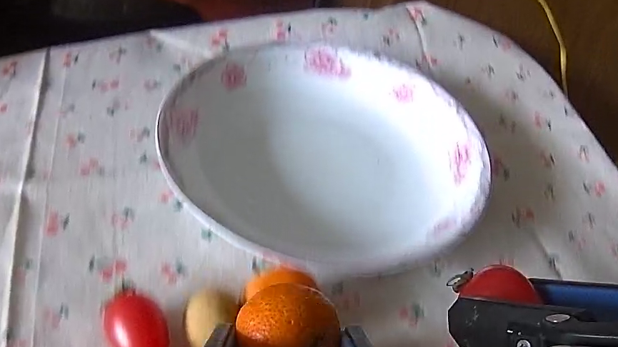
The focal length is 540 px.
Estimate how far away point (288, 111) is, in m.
0.319
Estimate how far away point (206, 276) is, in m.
0.245
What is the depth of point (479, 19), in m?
0.419
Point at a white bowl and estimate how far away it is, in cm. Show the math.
Pixel: (335, 163)
Opposite edges: (164, 99), (480, 214)
Apparent size = √((480 - 164)² + (214 - 99)²) = 336 px
Physical size ≈ 17.3 cm
Distance from the camera = focal length · physical size / apparent size = 540 · 17.3 / 336 = 27.8 cm
